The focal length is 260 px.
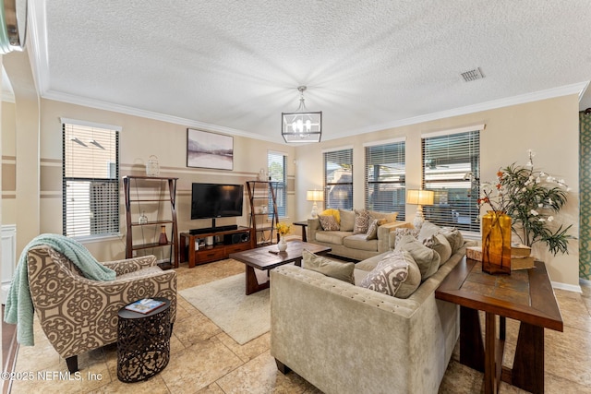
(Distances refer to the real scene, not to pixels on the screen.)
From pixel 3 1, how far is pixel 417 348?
2.15 metres

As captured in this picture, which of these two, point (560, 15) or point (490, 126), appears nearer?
point (560, 15)

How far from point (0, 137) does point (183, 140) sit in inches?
156

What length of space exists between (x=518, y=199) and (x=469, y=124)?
1408mm

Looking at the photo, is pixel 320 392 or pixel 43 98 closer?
pixel 320 392

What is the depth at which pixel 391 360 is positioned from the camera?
1349 millimetres

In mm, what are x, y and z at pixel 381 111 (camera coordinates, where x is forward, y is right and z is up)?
(4379, 1481, 1473)

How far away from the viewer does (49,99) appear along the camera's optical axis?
3580 millimetres

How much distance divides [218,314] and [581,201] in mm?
5235

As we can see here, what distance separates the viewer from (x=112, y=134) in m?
4.12

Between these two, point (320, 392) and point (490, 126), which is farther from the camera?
point (490, 126)

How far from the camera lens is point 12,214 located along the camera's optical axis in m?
3.36

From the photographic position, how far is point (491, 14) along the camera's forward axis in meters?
2.08

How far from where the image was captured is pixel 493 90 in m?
3.52

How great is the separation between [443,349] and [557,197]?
316 cm

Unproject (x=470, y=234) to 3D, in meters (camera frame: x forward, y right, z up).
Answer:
(4.21, 2.89, -0.63)

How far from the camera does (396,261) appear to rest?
1655 mm

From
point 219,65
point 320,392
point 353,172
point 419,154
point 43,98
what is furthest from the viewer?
point 353,172

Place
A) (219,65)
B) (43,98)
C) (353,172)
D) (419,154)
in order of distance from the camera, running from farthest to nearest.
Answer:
(353,172), (419,154), (43,98), (219,65)

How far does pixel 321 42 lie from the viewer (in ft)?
7.99

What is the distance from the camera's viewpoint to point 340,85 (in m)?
3.34

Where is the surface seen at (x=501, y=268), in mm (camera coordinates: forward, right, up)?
(1901, 1538, -537)

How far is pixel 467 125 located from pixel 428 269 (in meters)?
3.56
